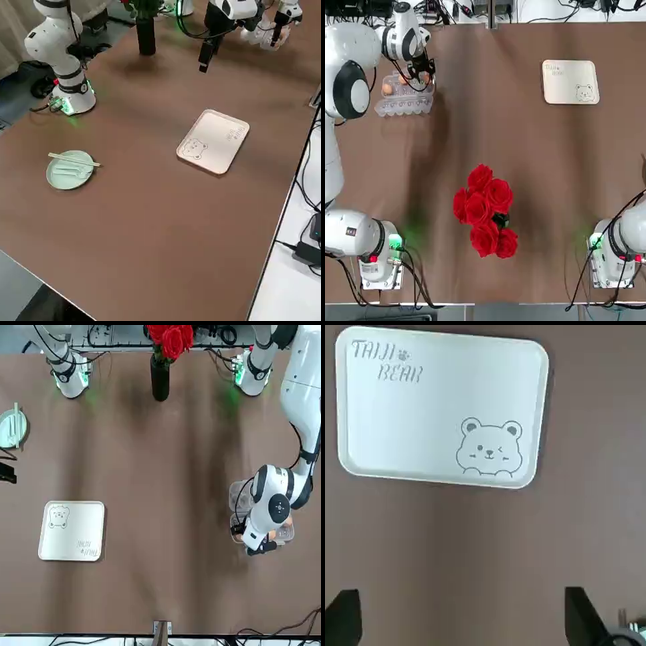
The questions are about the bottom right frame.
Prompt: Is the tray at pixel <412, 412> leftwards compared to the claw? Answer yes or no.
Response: yes

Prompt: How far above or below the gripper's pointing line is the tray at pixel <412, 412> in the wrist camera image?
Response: up: 9.6 centimeters

